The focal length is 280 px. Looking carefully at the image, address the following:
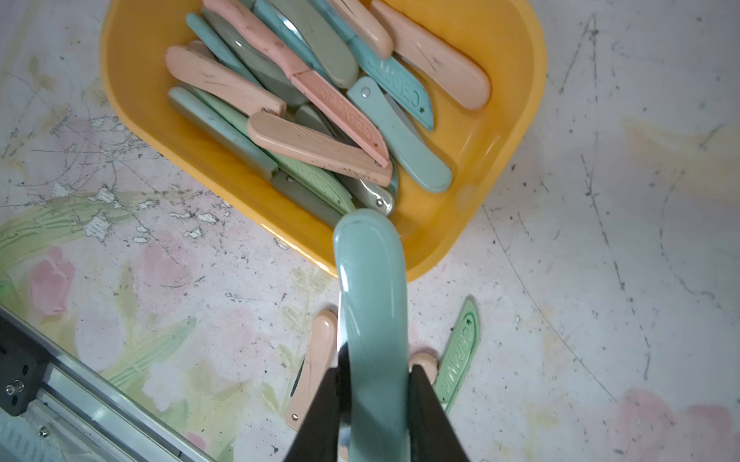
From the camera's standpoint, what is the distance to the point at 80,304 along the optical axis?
0.887 feet

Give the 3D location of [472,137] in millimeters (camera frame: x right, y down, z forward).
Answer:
(73, -62, 197)

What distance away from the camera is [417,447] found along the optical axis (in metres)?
0.068

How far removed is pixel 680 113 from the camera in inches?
7.03

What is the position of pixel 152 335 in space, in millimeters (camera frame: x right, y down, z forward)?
(-204, 91, 259)

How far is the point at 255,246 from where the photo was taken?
0.772ft

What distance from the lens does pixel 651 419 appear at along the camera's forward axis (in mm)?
196

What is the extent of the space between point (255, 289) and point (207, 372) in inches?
3.49

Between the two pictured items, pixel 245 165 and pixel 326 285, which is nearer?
pixel 245 165

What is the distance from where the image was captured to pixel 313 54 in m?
0.199

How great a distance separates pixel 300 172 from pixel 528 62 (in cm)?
14.5

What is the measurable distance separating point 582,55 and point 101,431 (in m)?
0.514

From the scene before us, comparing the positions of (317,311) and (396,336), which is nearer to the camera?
(396,336)

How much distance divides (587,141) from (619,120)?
22 mm

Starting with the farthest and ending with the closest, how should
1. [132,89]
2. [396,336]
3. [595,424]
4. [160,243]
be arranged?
[160,243] → [595,424] → [132,89] → [396,336]

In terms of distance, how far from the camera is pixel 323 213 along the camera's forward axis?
0.193 metres

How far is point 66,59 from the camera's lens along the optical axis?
0.252m

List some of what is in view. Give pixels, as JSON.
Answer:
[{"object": "teal fruit knife", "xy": [371, 292]}]
